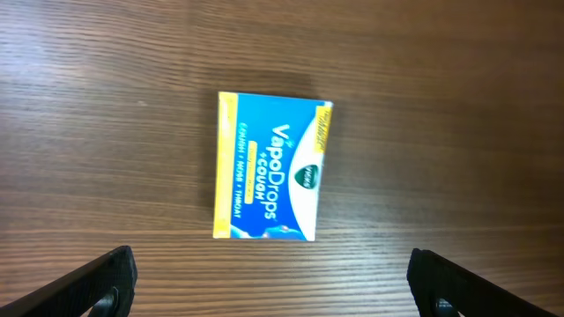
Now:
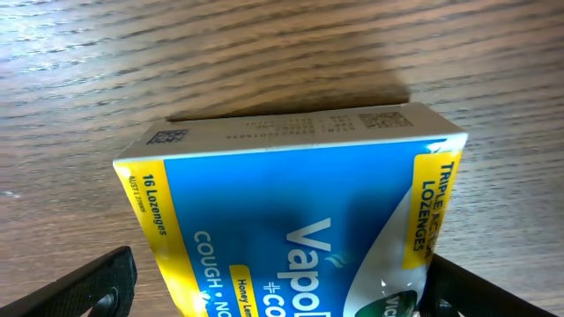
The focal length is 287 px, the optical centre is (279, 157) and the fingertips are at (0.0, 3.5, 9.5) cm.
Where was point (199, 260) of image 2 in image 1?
[238, 136]
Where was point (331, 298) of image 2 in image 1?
[285, 164]
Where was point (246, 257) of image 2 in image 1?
[256, 137]
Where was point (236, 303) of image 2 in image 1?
[246, 162]
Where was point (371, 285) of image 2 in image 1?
[300, 159]
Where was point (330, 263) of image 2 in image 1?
[287, 145]
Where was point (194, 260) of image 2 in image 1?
[236, 136]
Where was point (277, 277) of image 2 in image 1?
[265, 149]
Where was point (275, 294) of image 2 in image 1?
[264, 159]
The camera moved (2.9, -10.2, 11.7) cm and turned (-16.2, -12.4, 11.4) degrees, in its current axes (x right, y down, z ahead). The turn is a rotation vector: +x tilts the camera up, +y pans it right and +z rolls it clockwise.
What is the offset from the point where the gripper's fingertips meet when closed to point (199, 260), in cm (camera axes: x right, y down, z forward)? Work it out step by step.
Same point in image 1: (238, 136)
Lens distortion: small
Corrected for the turn = (238, 136) rotated by (16.2, 12.4, -11.4) degrees = (288, 54)
Shift in y = 54 - 260 = -206 px
Pixels from centre = 54 - 157 = -103 px
Depth = (focal length * move down - pixels from centre * move ahead) / shift = (287 * (-10.2) - (-103) * 11.7) / (-206) = (-2927.4 - (-1205.1)) / (-206) = -1722.3 / (-206) = 8.4 cm
Right of the camera = (x - centre x) * depth / focal length = (199 - 279) * 8.4 / 287 = -2.3 cm
Down from the camera = (y - centre y) * depth / focal length = (260 - 157) * 8.4 / 287 = 3.0 cm
Offset = (right, down, depth) - fingertips = (-2.3, 3.0, 8.4) - (0.0, 3.5, 9.5) = (-2.3, -0.5, -1.1) cm
Would the fingertips close on that exact spot? maybe
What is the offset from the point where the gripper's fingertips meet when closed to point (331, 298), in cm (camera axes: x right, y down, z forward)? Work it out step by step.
Same point in image 1: (285, 164)
Lens distortion: small
Corrected for the turn = (285, 164) rotated by (16.2, 12.4, -11.4) degrees = (343, 72)
Shift in y = 72 - 298 = -226 px
Pixels from centre = 72 - 157 = -85 px
Depth = (focal length * move down - pixels from centre * move ahead) / shift = (287 * (-10.2) - (-85) * 11.7) / (-226) = (-2927.4 - (-994.5)) / (-226) = -1932.9 / (-226) = 8.6 cm
Right of the camera = (x - centre x) * depth / focal length = (331 - 279) * 8.6 / 287 = 1.6 cm
Down from the camera = (y - centre y) * depth / focal length = (298 - 157) * 8.6 / 287 = 4.2 cm
Offset = (right, down, depth) - fingertips = (1.6, 4.2, 8.6) - (0.0, 3.5, 9.5) = (1.6, 0.7, -0.9) cm
Would the fingertips close on that exact spot? yes
